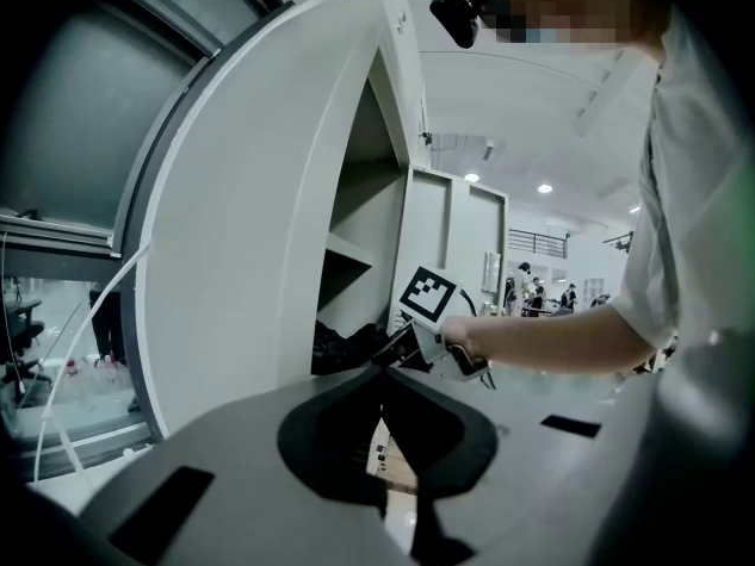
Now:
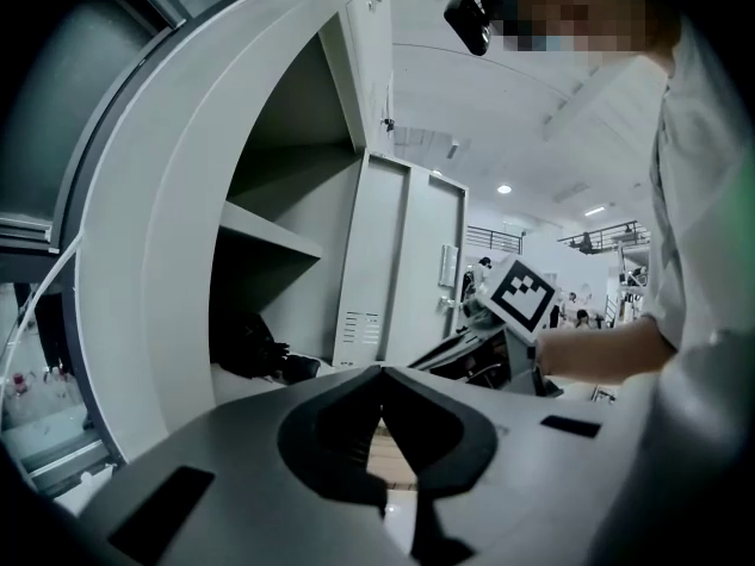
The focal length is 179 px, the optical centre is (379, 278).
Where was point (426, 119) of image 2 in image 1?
[459, 124]
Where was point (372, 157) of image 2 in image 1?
[416, 172]
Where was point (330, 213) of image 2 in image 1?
[381, 225]
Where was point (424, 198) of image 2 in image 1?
[465, 207]
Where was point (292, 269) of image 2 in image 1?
[348, 276]
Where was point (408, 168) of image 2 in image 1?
[449, 180]
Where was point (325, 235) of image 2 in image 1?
[376, 245]
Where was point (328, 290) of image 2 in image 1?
[380, 296]
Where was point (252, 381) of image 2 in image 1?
[311, 374]
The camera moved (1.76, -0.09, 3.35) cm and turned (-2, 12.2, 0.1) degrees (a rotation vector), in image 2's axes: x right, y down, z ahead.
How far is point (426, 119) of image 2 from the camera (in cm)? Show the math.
Same point in image 1: (459, 124)
Lens distortion: too large to triangulate
Depth by eye ≈ 138.0 cm
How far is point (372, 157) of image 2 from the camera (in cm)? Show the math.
Same point in image 1: (416, 172)
Lens distortion: too large to triangulate
Depth by eye ≈ 32.0 cm
